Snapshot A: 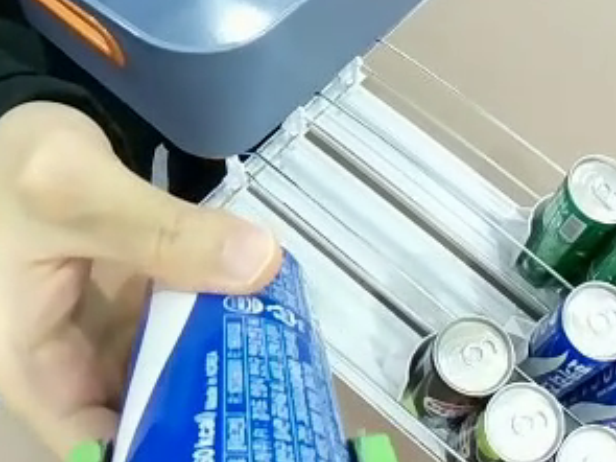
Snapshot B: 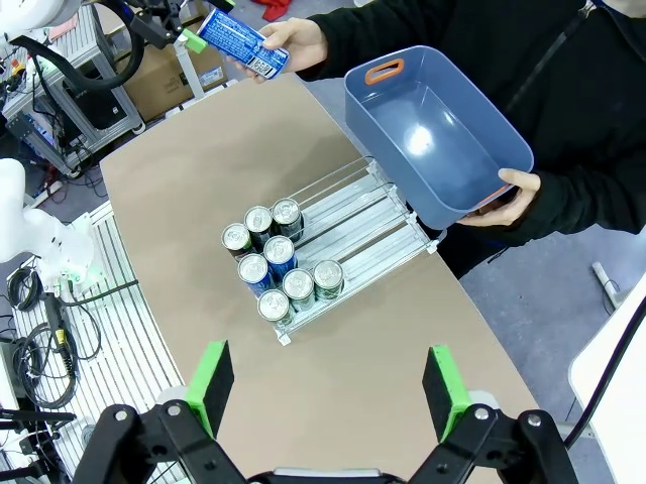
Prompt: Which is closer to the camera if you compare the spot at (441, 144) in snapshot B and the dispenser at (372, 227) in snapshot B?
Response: The spot at (441, 144) in snapshot B is nearer.

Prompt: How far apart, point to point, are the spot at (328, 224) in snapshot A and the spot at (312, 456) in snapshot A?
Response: That's roughly 49.4 cm.

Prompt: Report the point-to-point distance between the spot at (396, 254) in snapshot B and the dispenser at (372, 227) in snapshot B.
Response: The distance is about 7.7 cm.

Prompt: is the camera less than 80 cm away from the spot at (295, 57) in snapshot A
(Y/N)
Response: Y

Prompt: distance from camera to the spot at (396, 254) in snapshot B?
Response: The camera is 74.8 cm from the spot at (396, 254) in snapshot B.

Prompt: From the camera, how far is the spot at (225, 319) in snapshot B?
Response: It's roughly 71.7 cm from the lens.

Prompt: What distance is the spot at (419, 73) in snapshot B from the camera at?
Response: Looks like 58.1 cm.

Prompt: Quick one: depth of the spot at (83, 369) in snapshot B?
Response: About 80.3 cm from the camera.

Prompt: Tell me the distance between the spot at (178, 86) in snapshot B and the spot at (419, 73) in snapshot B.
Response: approx 172.7 cm

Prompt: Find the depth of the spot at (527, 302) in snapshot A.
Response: 59.4 cm.

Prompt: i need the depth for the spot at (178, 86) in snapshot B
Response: It's roughly 183.3 cm from the lens.

